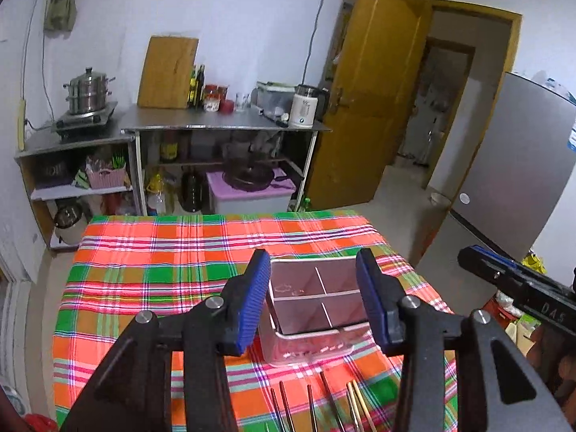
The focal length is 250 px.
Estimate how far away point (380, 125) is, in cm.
189.6
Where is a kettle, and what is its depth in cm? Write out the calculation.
Location: (303, 105)
Edges: (304, 128), (313, 86)
Apparent size = √((313 - 304)² + (128 - 86)²) = 43 px
Real size ≈ 24.6 cm
Depth = focal length × real size / apparent size = 250 × 24.6 / 43 = 143.0 cm
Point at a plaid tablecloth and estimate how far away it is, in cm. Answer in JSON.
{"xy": [157, 272], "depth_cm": 36.0}
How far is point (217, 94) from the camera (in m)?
1.374
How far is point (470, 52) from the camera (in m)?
2.232
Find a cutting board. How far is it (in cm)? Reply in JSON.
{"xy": [167, 72], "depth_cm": 113.4}
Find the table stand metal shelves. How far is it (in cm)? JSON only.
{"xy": [221, 127], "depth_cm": 111.7}
